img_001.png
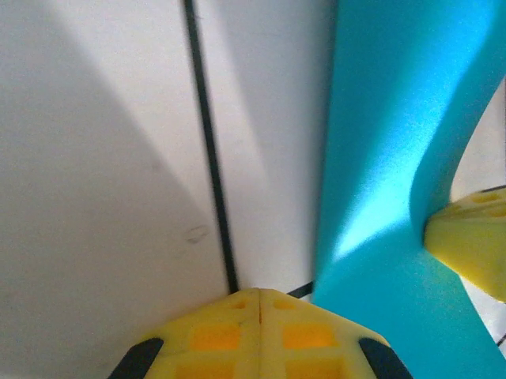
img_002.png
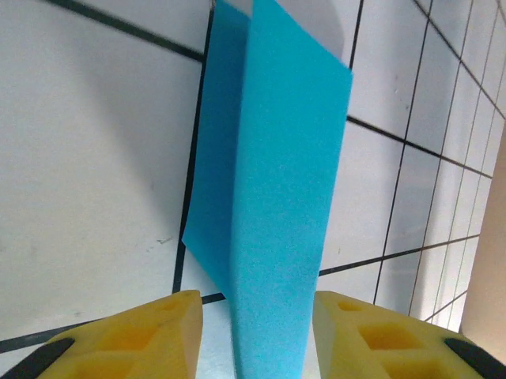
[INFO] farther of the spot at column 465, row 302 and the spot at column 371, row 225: the spot at column 465, row 302
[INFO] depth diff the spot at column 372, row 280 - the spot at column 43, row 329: 16 cm
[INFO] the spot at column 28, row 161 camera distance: 9 cm
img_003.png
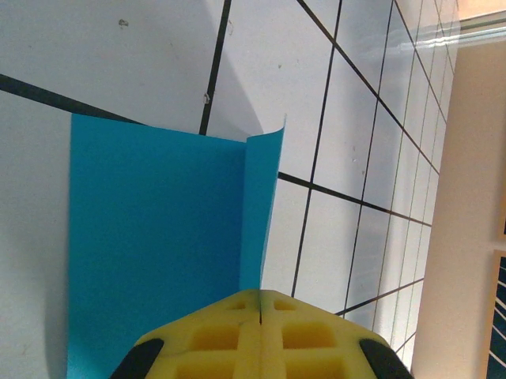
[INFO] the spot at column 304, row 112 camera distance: 19 cm
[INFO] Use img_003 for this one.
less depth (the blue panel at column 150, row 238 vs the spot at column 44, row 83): the spot at column 44, row 83
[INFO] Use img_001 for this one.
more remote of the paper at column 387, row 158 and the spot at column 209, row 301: the paper at column 387, row 158
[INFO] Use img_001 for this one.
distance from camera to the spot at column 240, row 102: 9 cm
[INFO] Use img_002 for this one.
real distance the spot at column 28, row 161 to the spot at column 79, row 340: 5 cm
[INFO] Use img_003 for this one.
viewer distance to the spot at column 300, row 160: 20 cm
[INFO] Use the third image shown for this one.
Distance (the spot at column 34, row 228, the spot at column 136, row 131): 4 cm
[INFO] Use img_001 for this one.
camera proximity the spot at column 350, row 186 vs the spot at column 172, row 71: the spot at column 172, row 71
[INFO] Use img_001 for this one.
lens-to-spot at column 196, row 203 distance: 8 cm
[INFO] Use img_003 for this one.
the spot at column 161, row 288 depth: 12 cm
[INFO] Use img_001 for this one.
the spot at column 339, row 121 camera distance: 11 cm
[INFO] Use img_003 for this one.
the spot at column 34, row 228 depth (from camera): 9 cm
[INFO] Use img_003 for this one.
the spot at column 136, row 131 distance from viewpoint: 11 cm
